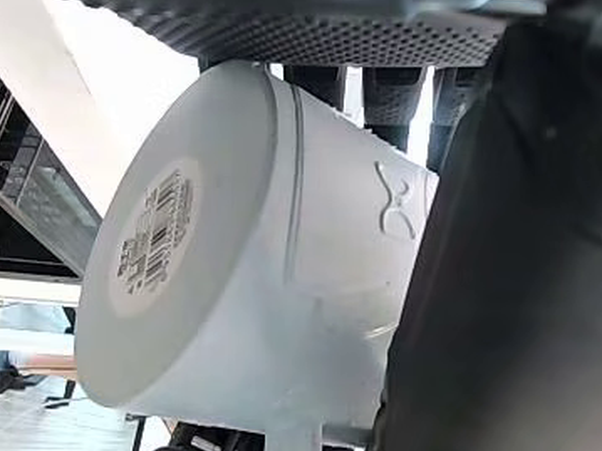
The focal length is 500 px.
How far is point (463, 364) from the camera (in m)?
0.05
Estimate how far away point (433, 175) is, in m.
0.11
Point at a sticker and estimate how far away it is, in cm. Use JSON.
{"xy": [158, 233], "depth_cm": 9.3}
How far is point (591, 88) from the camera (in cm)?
4.5
